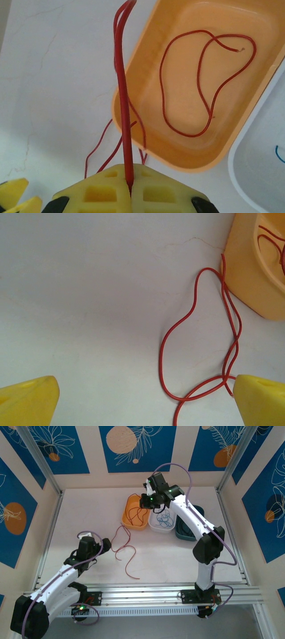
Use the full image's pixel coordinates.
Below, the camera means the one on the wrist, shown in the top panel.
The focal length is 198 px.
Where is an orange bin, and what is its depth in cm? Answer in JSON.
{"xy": [139, 110], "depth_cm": 33.3}
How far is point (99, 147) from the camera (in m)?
0.372
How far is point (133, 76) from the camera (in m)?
0.296
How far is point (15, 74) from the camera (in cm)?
50.9
